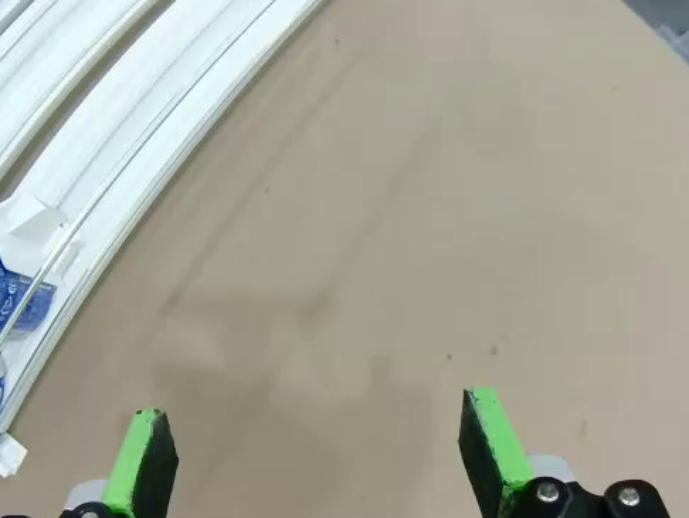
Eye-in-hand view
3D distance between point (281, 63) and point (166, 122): 71 mm
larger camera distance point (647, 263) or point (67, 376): point (647, 263)
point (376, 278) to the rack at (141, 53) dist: 175 mm
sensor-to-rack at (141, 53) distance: 247 mm
